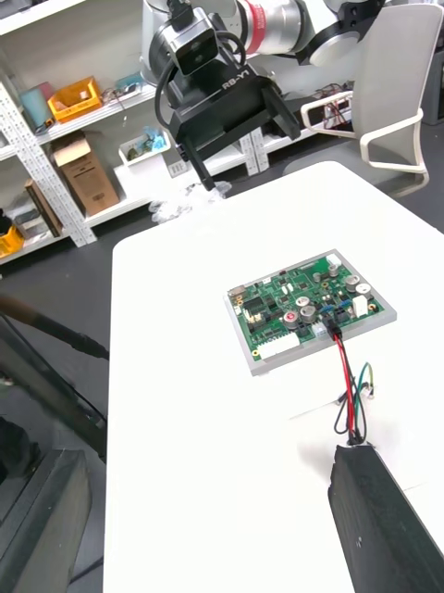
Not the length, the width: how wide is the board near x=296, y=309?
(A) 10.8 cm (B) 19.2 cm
(B) 19.2 cm
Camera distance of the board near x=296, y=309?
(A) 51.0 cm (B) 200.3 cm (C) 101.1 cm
(A) 51.0 cm
